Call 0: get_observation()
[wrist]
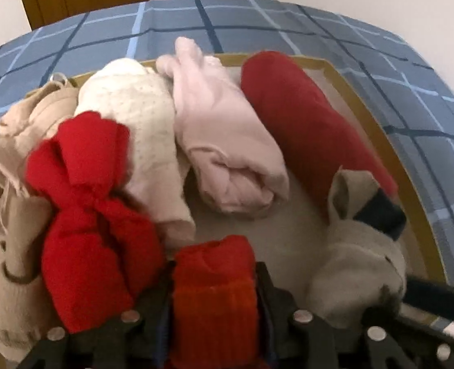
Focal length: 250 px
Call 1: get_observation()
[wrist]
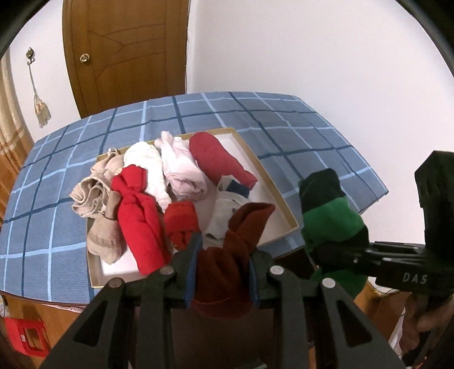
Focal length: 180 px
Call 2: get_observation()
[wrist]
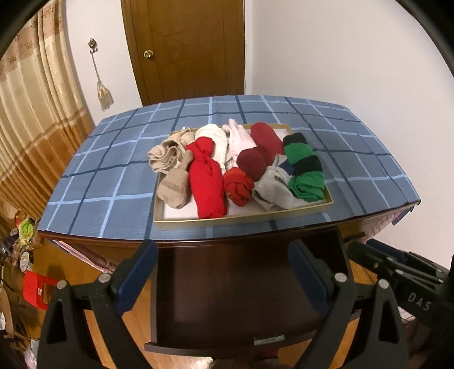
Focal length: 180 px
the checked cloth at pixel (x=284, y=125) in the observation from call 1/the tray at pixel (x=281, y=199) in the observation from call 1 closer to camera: the tray
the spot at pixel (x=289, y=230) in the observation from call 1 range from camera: 23.5 centimeters
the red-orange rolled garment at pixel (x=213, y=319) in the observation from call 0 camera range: 7.5 centimeters
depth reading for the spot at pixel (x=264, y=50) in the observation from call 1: 62.1 centimeters
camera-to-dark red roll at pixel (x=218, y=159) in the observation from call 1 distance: 25.1 centimeters
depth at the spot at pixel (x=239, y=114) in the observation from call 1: 43.0 centimeters
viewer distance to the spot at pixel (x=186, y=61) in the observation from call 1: 104.6 centimeters
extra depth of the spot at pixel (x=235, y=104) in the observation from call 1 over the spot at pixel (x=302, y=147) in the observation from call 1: 10.1 centimeters
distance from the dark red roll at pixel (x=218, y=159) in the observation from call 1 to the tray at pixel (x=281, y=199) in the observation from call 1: 11.2 centimeters
